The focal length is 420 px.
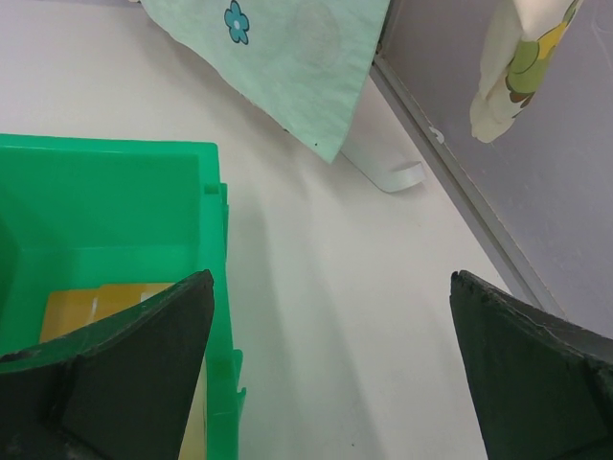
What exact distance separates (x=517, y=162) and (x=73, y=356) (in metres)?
0.401

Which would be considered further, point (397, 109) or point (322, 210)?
point (397, 109)

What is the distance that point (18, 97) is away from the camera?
0.341 metres

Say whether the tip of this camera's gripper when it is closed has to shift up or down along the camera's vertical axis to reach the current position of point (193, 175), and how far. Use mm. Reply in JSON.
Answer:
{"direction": "up", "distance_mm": 46}

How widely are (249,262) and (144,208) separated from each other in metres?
0.073

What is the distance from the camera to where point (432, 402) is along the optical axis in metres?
0.231

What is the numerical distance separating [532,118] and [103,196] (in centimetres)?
34.9

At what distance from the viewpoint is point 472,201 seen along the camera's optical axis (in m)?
0.380

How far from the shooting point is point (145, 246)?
0.260 m

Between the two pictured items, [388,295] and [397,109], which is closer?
[388,295]

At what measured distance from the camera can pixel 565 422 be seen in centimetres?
7.2

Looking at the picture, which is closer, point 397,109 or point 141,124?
point 141,124

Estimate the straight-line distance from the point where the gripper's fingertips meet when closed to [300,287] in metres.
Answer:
0.120

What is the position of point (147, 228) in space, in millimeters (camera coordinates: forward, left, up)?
(248, 92, 1)

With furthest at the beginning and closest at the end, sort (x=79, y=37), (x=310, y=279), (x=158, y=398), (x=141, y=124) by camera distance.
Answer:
(x=79, y=37), (x=141, y=124), (x=310, y=279), (x=158, y=398)

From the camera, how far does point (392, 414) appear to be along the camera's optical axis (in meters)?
0.223

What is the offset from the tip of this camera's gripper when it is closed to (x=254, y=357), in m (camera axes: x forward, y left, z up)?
(0.083, 0.038, -0.054)

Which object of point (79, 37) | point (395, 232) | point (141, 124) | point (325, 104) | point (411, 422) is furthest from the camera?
point (79, 37)

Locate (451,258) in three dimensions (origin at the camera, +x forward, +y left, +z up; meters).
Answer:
(0.305, -0.110, -0.021)

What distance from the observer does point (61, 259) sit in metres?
0.247

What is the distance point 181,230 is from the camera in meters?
0.253

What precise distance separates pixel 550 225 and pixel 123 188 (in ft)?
1.120

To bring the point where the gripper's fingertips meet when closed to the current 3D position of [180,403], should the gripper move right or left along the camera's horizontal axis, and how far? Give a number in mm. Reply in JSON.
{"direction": "left", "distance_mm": 45}

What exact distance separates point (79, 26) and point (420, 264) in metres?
0.403

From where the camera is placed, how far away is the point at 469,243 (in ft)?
1.046

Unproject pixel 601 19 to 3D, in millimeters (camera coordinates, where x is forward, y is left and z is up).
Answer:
(292, -220, 157)

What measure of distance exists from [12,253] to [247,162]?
0.166 meters
